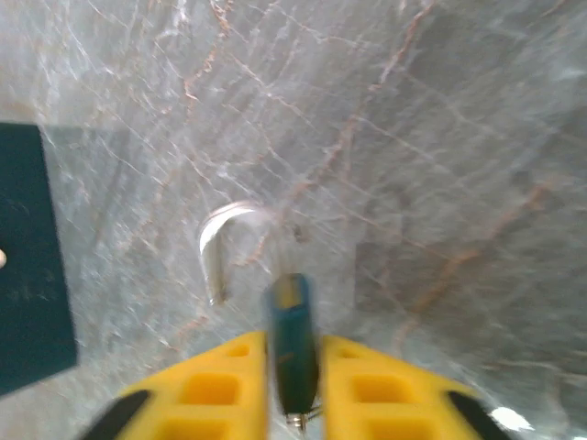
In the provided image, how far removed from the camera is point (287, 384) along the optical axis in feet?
0.284

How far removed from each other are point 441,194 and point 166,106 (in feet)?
0.392

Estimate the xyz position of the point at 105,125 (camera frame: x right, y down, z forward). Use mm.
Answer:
(-100, -48, 185)

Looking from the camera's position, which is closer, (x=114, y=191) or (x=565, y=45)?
(x=565, y=45)

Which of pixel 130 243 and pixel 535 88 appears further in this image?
pixel 130 243

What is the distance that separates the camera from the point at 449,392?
6.4cm

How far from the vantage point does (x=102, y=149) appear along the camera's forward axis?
0.190 m

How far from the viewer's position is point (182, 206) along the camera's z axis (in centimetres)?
15.6

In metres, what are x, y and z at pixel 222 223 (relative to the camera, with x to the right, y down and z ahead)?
(-0.029, 0.002, 0.141)

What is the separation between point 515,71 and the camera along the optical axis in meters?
0.080

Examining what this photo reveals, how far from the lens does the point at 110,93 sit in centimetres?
17.9

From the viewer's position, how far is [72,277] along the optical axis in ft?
0.760

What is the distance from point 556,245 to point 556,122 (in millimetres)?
27

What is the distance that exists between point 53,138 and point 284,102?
0.602ft

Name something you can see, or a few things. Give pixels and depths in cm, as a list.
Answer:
- key (292,321): 8.6 cm

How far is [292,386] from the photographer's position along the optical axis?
0.283ft

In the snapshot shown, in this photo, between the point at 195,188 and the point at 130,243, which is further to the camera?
the point at 130,243

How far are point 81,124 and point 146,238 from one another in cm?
8.3
